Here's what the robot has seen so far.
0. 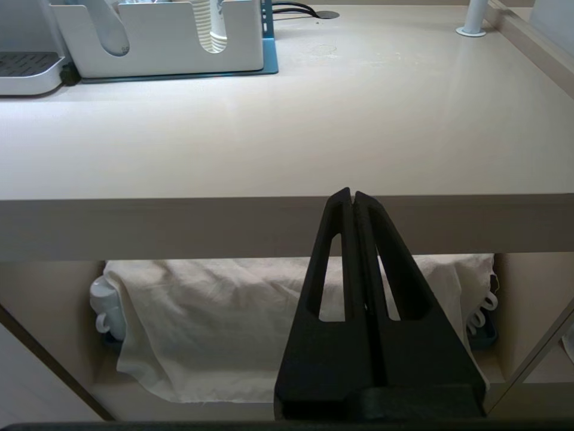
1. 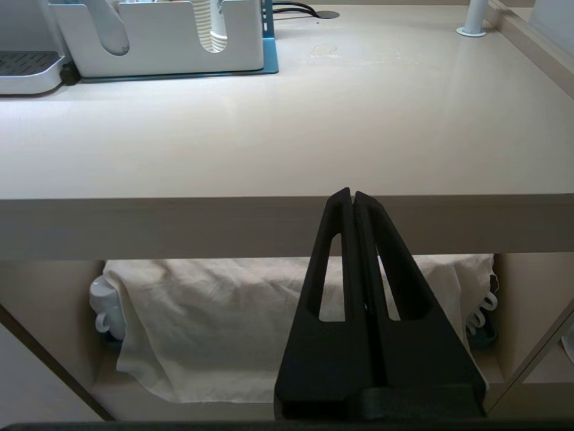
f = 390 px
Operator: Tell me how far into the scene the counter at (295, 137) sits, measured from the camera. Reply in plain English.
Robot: From the lens, the counter at (295, 137) is about 46.9 cm away.
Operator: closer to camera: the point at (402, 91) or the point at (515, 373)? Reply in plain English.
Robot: Depth-wise, of the point at (402, 91) and the point at (515, 373), the nearer is the point at (402, 91).
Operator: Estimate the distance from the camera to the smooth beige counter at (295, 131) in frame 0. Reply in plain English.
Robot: The distance between the lens and the smooth beige counter at (295, 131) in frame 0 is 48.1 cm.
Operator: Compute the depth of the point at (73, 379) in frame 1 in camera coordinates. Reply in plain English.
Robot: From the lens, the point at (73, 379) in frame 1 is about 71.2 cm away.
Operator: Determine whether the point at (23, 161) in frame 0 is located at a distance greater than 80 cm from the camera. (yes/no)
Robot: No
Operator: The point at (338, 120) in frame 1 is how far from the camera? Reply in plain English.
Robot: The point at (338, 120) in frame 1 has a depth from the camera of 49.7 cm.
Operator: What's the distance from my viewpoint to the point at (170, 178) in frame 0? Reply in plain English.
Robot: In camera coordinates, the point at (170, 178) in frame 0 has a depth of 42.0 cm.
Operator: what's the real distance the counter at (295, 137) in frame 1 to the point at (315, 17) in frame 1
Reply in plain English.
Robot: The segment joining the counter at (295, 137) in frame 1 and the point at (315, 17) in frame 1 has a length of 46.7 cm.
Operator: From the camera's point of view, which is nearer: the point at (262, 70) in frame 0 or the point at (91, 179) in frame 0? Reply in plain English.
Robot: Of the point at (262, 70) in frame 0 and the point at (91, 179) in frame 0, the one in front from the camera's view is the point at (91, 179) in frame 0.
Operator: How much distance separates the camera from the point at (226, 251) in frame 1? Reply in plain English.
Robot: The image puts the point at (226, 251) in frame 1 at a depth of 45.0 cm.
